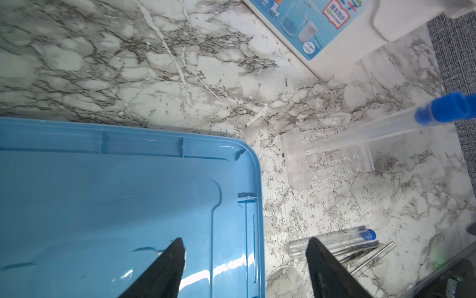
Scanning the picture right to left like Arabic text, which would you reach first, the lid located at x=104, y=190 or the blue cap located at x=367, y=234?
the blue cap
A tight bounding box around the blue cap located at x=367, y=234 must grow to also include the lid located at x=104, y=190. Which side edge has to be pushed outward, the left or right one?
left
